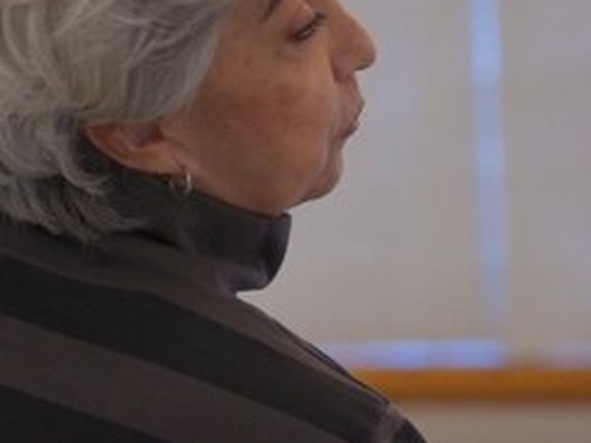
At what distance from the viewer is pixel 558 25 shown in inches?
111

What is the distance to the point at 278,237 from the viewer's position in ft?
3.81

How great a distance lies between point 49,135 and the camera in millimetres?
1098

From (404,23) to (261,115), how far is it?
5.12 ft

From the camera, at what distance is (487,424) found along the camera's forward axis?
2777mm

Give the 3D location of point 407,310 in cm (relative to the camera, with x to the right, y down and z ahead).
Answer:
(12, 9, 263)

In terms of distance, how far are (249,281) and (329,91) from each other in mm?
93

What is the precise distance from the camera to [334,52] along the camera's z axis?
45.0 inches

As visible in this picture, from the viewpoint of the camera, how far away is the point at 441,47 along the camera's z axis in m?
2.72

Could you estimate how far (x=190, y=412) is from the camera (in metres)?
1.05

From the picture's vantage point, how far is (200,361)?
1062 mm

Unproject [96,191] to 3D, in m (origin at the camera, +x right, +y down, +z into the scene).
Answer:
(-0.09, -0.01, 1.10)

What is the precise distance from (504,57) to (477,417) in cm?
39

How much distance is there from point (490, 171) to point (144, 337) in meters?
1.72

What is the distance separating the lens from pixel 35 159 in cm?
110

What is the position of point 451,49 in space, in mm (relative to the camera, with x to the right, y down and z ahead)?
(167, -185, 2728)

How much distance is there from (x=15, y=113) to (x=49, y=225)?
0.05 meters

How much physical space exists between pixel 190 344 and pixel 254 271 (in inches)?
3.2
